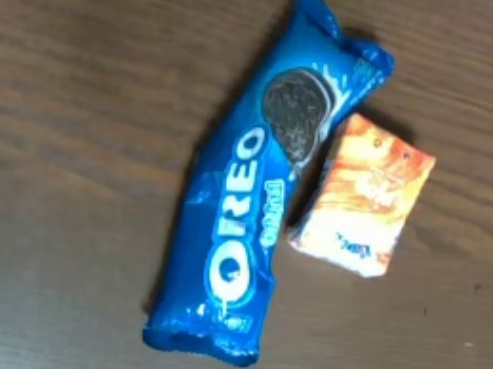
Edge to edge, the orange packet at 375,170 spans 5 centimeters.
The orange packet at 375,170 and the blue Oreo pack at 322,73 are 5 centimeters apart.
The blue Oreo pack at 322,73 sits 30 centimeters from the camera.
